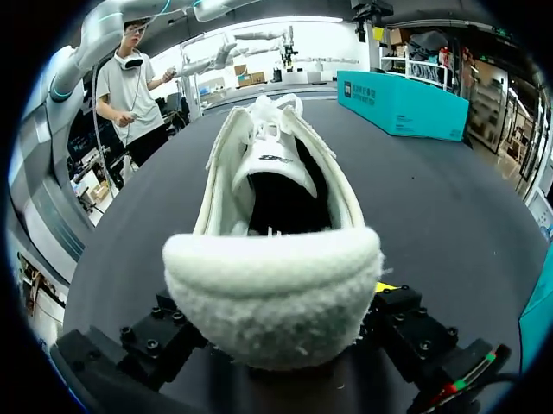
Depth to point 249,97, please.
Answer:
101.2 cm
Need the closer of point 426,124 and the tongue seen at 276,164 to the camera.
Answer:
The tongue seen at 276,164
How far does the camera sit from point 309,81?
Answer:
155.3 cm
Is point 443,197 more in the foreground than point 141,260? Return a boolean.
Answer:
False
In this picture, how far from the camera is point 367,185?
Answer:
21.2 cm
I want to know how far point 383,298 is from the camera.
Answer:
6.5 cm
